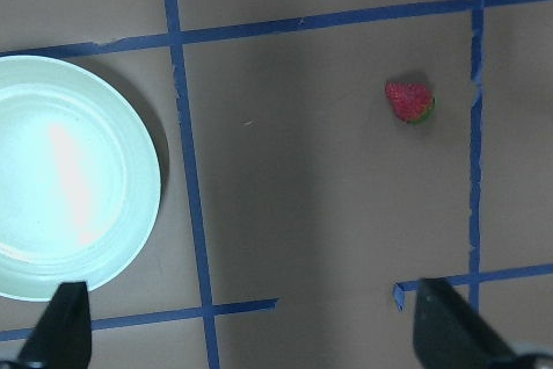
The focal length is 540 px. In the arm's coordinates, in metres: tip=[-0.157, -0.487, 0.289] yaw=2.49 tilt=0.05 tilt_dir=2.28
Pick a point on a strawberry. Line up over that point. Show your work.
Strawberry: at (413, 101)
Spot straight below the gripper: (215, 133)
Error right in the picture ≈ 0.151 m
Error up in the picture ≈ 0.027 m
Picture right, in the arm's axes = (cos(yaw), sin(yaw)) = (cos(2.49), sin(2.49)) = (-0.795, 0.606)
Picture up, in the arm's axes = (-sin(yaw), cos(yaw)) = (-0.606, -0.795)
Move = error right × picture right + error up × picture up = 0.151 × (-0.795, 0.606) + 0.027 × (-0.606, -0.795) = (-0.136, 0.070) m
New position = tip + move = (-0.157, -0.487) + (-0.136, 0.070) = (-0.293, -0.417) m
Length of the move = √((-0.136)² + 0.070²) = 0.153 m
Lined up already (within 0.02 m)? 0.153 ≥ 0.02, so no
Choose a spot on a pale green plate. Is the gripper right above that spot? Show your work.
Pale green plate: at (31, 165)
Spot straight below the gripper: (215, 133)
Error right in the picture ≈ -0.149 m
Error up in the picture ≈ -0.021 m
Picture right, in the arm's axes = (cos(yaw), sin(yaw)) = (cos(2.49), sin(2.49)) = (-0.795, 0.606)
Picture up, in the arm's axes = (-sin(yaw), cos(yaw)) = (-0.606, -0.795)
Move = error right × picture right + error up × picture up = -0.149 × (-0.795, 0.606) + (-0.021) × (-0.606, -0.795) = (0.131, -0.074) m
New position = tip + move = (-0.157, -0.487) + (0.131, -0.074) = (-0.026, -0.561) m
Length of the move = √(0.131² + (-0.074)²) = 0.150 m
Lined up (within 0.02 m)? 0.150 ≥ 0.02, so no
